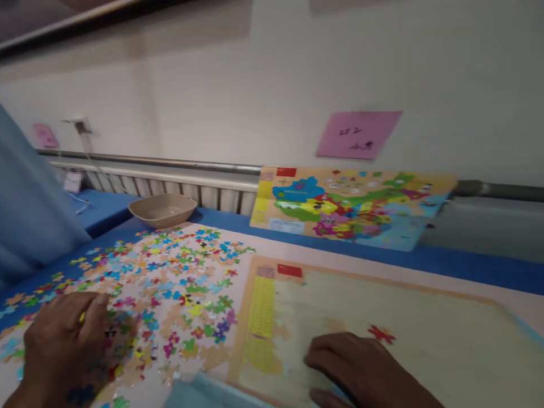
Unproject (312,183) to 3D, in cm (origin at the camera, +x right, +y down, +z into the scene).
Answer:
(10.5, -7.8, 58.6)

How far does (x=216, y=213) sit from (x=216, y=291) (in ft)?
1.284

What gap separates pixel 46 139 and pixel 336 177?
130.5 centimetres

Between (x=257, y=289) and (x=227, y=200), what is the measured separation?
16.40 inches

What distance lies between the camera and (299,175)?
1.908 ft

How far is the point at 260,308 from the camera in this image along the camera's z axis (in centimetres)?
34.7

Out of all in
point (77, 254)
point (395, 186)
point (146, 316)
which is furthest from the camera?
point (395, 186)

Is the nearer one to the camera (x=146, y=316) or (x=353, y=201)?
(x=146, y=316)

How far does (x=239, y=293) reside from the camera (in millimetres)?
367

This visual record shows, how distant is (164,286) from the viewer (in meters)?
0.331

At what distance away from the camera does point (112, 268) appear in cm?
33.1

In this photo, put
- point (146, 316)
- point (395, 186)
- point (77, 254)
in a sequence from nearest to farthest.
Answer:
point (146, 316), point (77, 254), point (395, 186)

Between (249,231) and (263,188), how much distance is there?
0.190 metres

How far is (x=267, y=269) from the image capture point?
1.455 feet

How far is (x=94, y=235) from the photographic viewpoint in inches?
16.35

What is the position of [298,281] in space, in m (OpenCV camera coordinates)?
(0.052, 0.226, 0.431)

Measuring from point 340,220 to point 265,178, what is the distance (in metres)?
0.265

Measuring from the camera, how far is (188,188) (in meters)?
0.671

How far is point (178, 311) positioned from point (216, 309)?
7.1 cm

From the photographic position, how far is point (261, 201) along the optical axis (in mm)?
620

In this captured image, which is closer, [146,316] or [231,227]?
[146,316]

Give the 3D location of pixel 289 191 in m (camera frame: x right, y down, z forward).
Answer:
(0.047, -0.051, 0.600)
